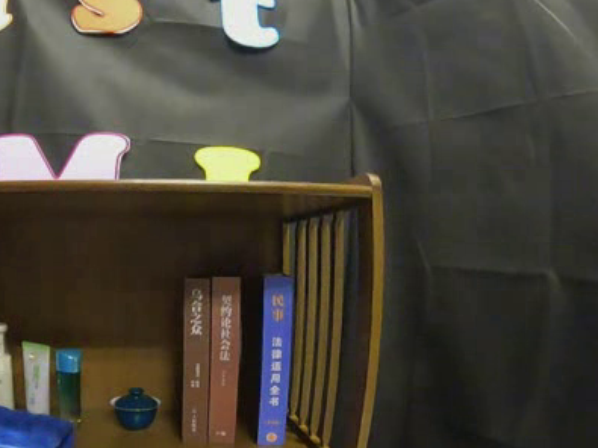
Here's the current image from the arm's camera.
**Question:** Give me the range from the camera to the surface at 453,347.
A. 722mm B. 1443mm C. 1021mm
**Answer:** C

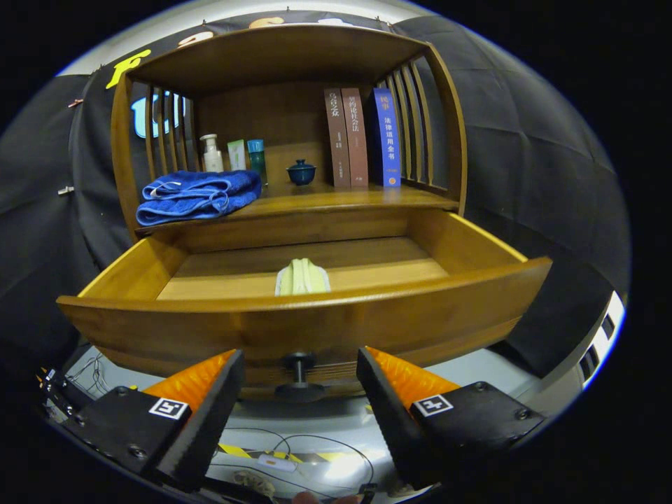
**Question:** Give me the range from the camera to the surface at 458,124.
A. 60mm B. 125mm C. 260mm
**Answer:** C

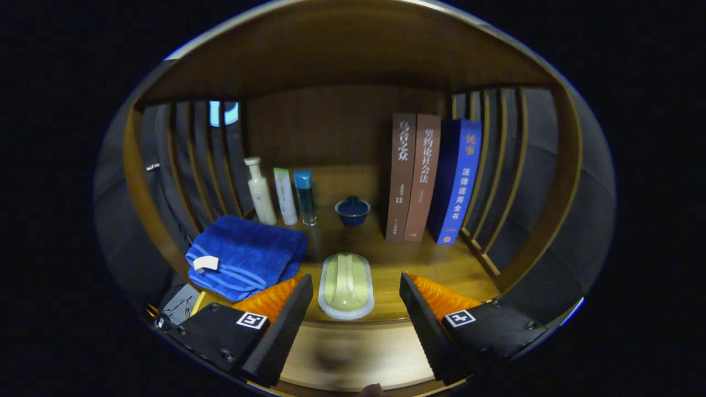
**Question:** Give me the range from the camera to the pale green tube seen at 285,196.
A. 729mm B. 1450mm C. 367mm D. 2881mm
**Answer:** C

